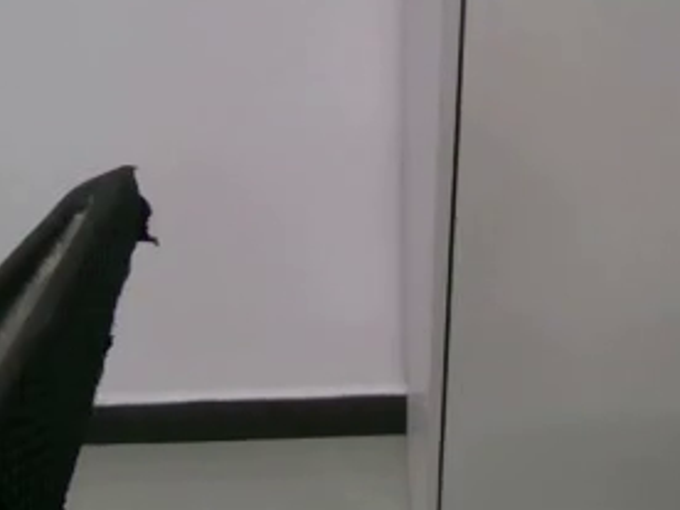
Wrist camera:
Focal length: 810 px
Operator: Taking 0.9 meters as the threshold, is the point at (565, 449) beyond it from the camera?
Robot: No
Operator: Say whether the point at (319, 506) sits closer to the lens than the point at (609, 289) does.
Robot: No
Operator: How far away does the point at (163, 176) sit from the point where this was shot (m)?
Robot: 0.77 meters
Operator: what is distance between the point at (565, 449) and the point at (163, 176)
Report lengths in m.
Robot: 0.44 meters
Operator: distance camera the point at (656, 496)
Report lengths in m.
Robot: 0.69 meters
